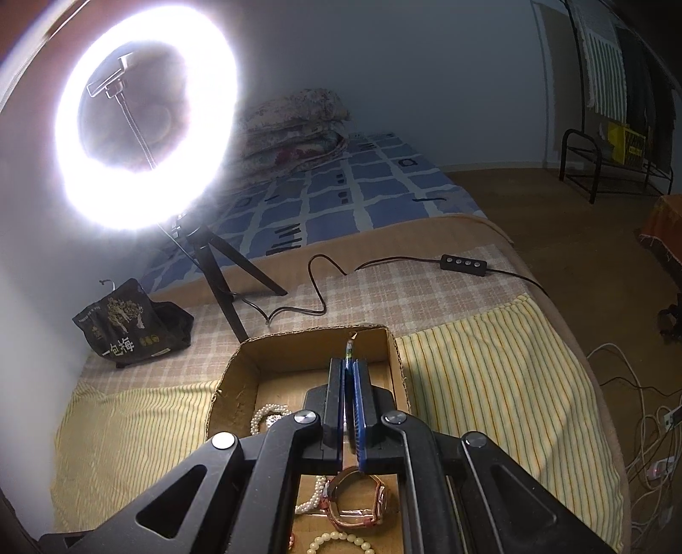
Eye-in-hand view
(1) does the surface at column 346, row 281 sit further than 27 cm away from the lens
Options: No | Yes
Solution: Yes
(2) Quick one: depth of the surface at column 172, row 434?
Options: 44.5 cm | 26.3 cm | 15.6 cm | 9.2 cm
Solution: 26.3 cm
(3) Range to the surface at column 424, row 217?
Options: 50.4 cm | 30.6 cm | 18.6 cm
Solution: 50.4 cm
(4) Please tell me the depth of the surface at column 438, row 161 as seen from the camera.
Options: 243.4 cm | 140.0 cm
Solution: 140.0 cm
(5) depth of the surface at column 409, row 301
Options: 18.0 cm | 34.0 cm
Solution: 34.0 cm
